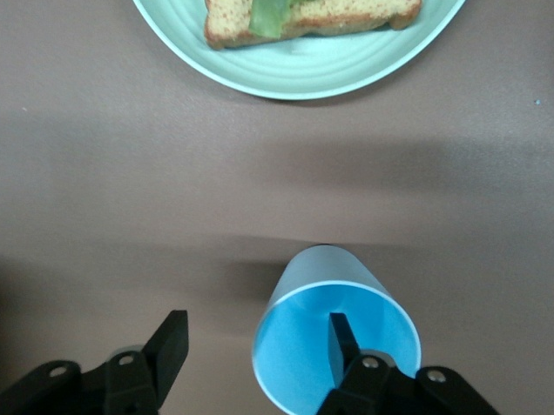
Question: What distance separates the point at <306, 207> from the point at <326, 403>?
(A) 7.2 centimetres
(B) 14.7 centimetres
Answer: B

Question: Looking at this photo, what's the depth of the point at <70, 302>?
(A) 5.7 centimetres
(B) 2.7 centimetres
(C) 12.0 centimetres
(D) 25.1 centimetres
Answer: D

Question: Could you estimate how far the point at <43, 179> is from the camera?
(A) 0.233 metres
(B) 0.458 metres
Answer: A

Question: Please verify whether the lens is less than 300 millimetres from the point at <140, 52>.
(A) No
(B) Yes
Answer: B

